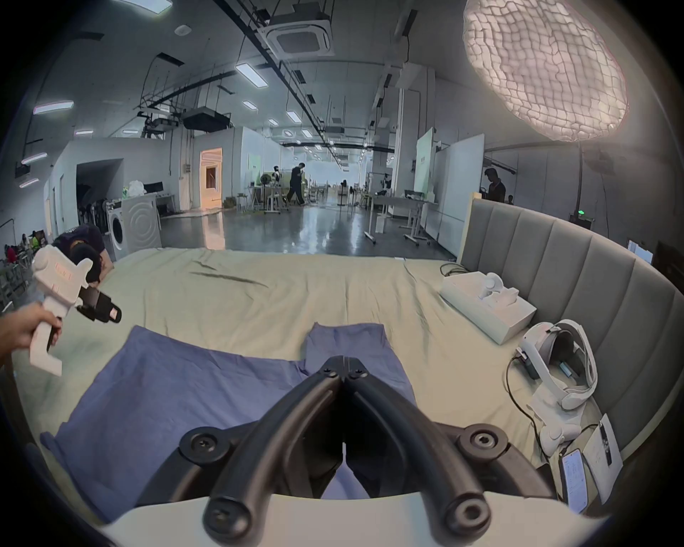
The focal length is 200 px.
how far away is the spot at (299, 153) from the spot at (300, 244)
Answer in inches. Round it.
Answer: 204 inches
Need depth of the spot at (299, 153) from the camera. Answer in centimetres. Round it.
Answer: 631 centimetres
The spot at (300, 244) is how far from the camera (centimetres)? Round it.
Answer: 293 centimetres
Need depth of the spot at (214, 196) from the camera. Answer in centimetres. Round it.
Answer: 630 centimetres
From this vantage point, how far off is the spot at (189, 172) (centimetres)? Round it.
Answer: 553 centimetres
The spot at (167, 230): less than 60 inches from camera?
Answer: no
